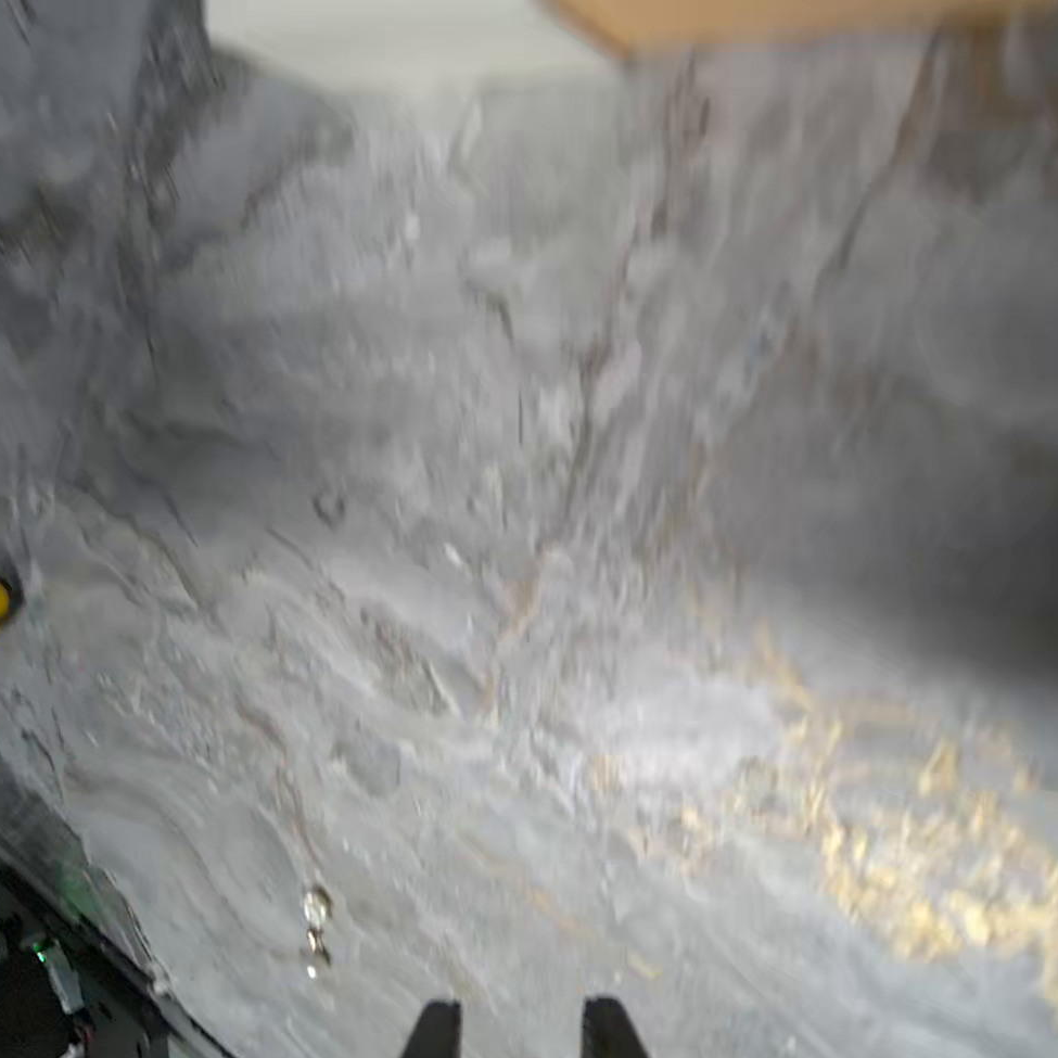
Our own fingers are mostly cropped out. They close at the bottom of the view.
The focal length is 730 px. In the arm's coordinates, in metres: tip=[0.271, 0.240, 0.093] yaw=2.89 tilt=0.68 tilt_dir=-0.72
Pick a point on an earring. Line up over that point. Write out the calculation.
Earring: pixel (317, 927)
Spot straight below the gripper: (752, 816)
Offset right in the picture ≈ -0.161 m
Offset up in the picture ≈ -0.084 m
Picture right, in the arm's axes = (cos(yaw), sin(yaw)) = (cos(2.89), sin(2.89)) = (-0.969, 0.249)
Picture up, in the arm's axes = (-sin(yaw), cos(yaw)) = (-0.249, -0.969)
Move = offset right × picture right + offset up × picture up = -0.161 × (-0.969, 0.249) + (-0.084) × (-0.249, -0.969) = (0.177, 0.041) m
Goal = tip + move = (0.271, 0.240) + (0.177, 0.041) = (0.448, 0.281) m
Distance to move = √(0.177² + 0.041²) = 0.182 m
Lined up before moving (within 0.02 m)? 0.182 ≥ 0.02, so no
